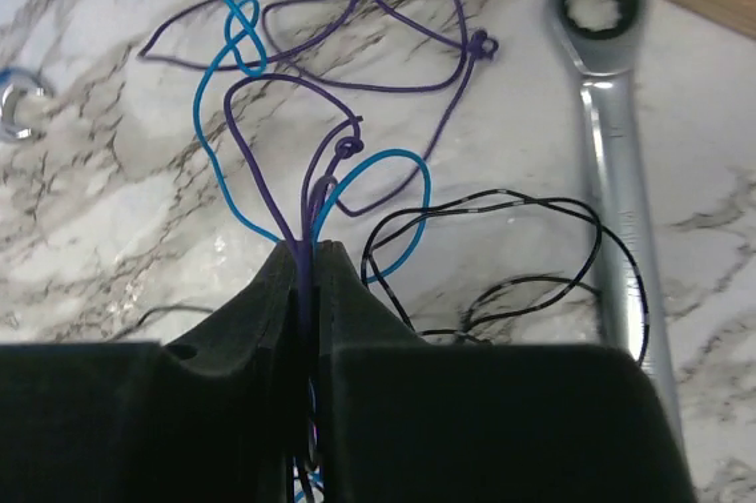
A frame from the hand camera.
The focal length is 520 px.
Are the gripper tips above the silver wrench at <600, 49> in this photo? No
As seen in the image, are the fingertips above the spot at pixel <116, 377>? Yes
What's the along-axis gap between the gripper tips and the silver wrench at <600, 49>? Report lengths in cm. Approximately 6.4 cm
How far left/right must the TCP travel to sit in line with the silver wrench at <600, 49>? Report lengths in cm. Right by 9.5 cm
